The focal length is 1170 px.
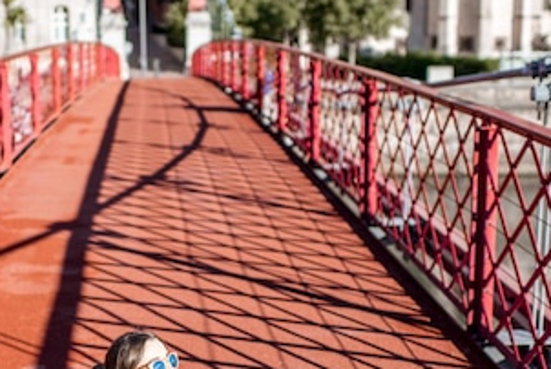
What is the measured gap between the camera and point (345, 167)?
9532 mm

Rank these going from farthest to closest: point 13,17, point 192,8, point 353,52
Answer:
1. point 353,52
2. point 13,17
3. point 192,8

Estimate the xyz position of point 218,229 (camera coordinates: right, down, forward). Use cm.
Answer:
(-38, 30, 784)

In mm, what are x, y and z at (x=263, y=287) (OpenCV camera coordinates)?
(-63, 554, 6320)

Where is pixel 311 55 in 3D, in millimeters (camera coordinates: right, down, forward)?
(339, -1245, 11581)

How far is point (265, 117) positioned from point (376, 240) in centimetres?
754

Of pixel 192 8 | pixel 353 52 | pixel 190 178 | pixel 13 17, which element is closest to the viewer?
pixel 190 178

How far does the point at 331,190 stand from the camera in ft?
31.0

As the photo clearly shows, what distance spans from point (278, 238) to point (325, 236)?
33cm

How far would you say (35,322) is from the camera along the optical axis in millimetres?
5590

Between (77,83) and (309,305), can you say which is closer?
(309,305)

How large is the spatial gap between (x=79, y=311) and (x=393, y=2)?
46.0 metres

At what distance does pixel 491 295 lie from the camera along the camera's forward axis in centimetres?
554

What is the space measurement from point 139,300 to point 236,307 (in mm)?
499

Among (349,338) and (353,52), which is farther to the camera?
(353,52)

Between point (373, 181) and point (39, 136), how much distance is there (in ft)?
19.8

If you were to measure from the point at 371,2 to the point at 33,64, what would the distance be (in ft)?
125

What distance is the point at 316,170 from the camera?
10463mm

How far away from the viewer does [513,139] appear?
32.2m

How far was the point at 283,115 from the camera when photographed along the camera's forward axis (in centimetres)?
1379

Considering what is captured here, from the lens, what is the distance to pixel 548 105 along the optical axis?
578 cm

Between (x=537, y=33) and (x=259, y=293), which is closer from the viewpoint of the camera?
(x=259, y=293)

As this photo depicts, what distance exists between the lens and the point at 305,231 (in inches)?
311
